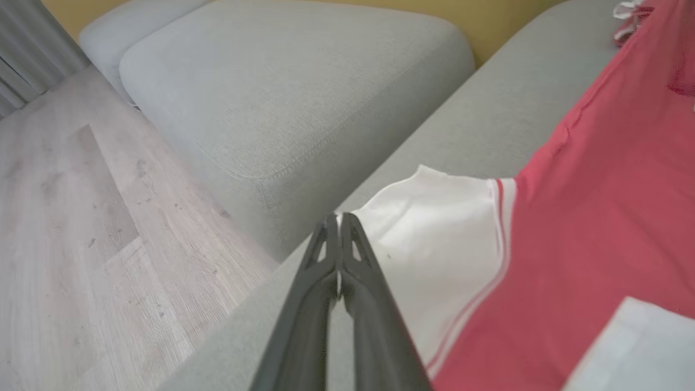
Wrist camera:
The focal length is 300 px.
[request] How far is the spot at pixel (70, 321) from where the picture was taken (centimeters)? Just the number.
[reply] 78.2
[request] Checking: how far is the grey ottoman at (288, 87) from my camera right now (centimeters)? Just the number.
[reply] 54.4
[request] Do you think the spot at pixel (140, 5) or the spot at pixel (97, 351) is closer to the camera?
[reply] spot at pixel (97, 351)
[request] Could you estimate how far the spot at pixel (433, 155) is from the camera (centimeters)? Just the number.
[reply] 34.4
